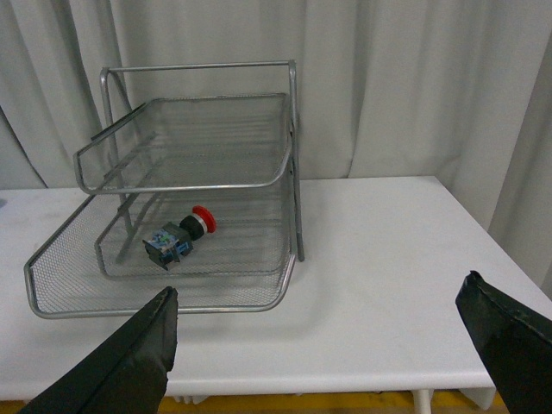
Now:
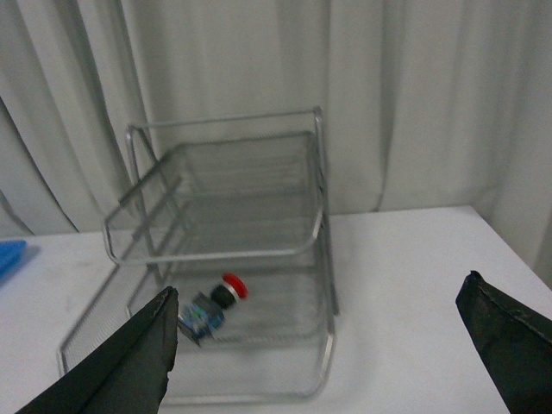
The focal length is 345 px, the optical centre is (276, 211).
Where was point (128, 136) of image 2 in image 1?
[103, 79]
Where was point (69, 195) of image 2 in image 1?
[39, 147]
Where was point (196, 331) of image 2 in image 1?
[163, 253]
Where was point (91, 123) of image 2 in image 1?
[65, 70]
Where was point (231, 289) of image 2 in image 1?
[200, 220]
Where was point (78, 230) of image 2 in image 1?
[48, 186]
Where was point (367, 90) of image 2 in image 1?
[341, 54]
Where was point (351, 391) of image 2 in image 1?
[311, 322]
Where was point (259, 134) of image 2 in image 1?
[235, 93]
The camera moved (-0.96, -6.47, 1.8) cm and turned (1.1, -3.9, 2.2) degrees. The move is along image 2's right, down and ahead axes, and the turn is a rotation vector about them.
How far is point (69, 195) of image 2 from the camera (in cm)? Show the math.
Same point in image 1: (39, 147)
Lens distortion: small
Without the rotation = (39, 147) rotated by (-1.1, 3.9, -2.2) degrees = (71, 165)
Disparity in y = 165 - 195 = -30 px
Pixels from centre = 165 - 211 = -46 px
Depth = (focal length · move down - pixels from centre · move ahead) / disparity = (345 · (-6.47) - (-46) · 1.8) / (-30) = (-2232.15 - (-82.8)) / (-30) = -2149.35 / (-30) = 71.6 cm
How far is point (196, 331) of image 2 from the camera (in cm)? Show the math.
Same point in image 1: (163, 253)
Lens distortion: small
Without the rotation = (163, 253) rotated by (-1.1, 3.9, -2.2) degrees = (190, 263)
Disparity in y = 263 - 331 = -68 px
Pixels from centre = 263 - 211 = 52 px
Depth = (focal length · move down - pixels from centre · move ahead) / disparity = (345 · (-6.47) - 52 · 1.8) / (-68) = (-2232.15 - 93.6) / (-68) = -2325.75 / (-68) = 34.2 cm
